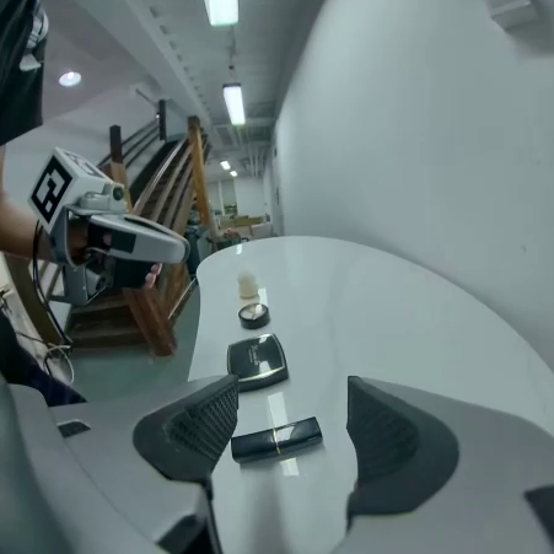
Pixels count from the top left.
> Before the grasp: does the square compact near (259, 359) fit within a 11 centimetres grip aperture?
yes
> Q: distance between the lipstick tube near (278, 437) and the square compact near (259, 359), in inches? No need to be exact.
4
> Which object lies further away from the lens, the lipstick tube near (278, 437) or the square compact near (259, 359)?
square compact
